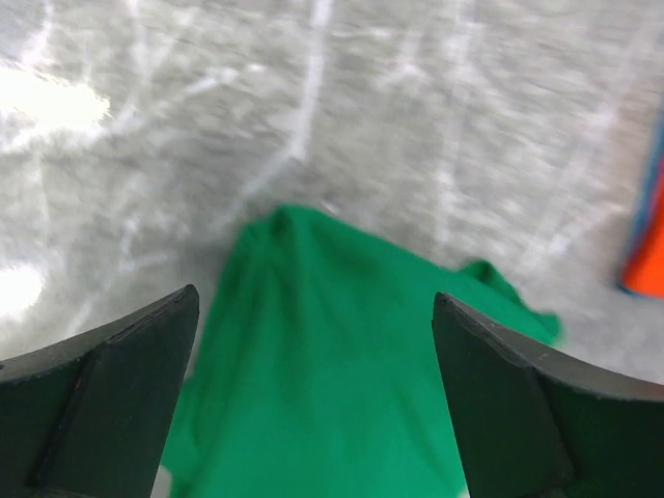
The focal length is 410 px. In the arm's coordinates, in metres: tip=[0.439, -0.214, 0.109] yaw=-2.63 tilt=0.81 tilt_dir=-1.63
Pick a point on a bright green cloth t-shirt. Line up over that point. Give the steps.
Bright green cloth t-shirt: at (312, 398)
Spot straight below the gripper: (244, 252)
Offset right in the picture ≈ 0.030 m
Offset up in the picture ≈ -0.084 m
Picture right, in the arm's axes = (cos(yaw), sin(yaw)) = (cos(-2.63), sin(-2.63)) = (-0.872, -0.490)
Picture up, in the arm's axes = (-sin(yaw), cos(yaw)) = (0.490, -0.872)
Move = offset right × picture right + offset up × picture up = 0.030 × (-0.872, -0.490) + (-0.084) × (0.490, -0.872) = (-0.067, 0.059) m
Goal = tip + move = (0.439, -0.214) + (-0.067, 0.059) = (0.372, -0.155) m
Distance to move = √((-0.067)² + 0.059²) = 0.089 m
Lined up already (within 0.02 m)? 0.089 ≥ 0.02, so no
